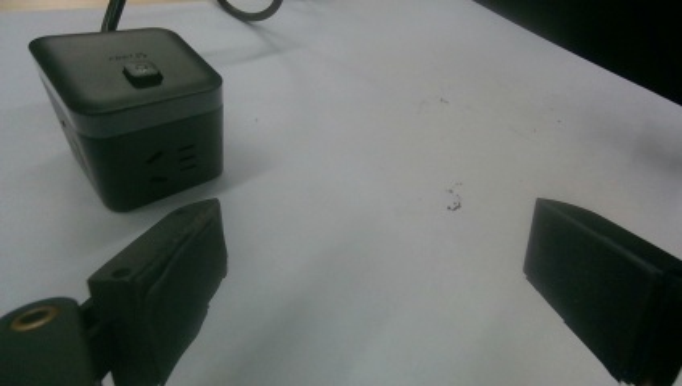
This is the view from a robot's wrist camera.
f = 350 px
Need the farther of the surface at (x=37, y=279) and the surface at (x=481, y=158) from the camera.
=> Of the pair the surface at (x=37, y=279) and the surface at (x=481, y=158), the one farther out is the surface at (x=481, y=158).
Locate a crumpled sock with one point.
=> I don't see the crumpled sock anywhere in the frame.
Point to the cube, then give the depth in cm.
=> (x=132, y=103), 13.2 centimetres
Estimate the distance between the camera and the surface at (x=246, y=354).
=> The surface at (x=246, y=354) sits 13.5 centimetres from the camera.
